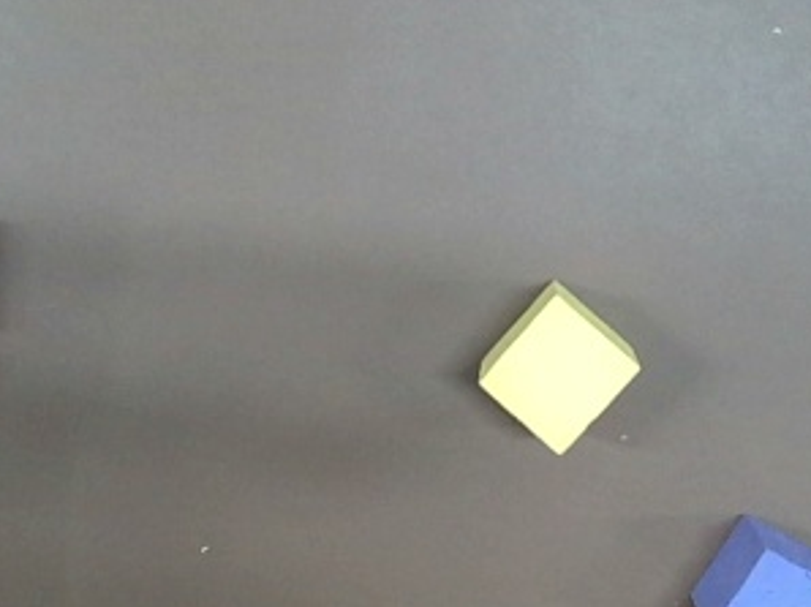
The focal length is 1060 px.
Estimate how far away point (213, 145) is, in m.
0.586
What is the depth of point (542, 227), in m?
0.585
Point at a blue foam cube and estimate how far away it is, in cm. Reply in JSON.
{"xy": [768, 597], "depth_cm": 56.1}
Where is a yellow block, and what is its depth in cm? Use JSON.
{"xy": [556, 371], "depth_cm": 54.2}
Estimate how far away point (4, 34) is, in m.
0.580
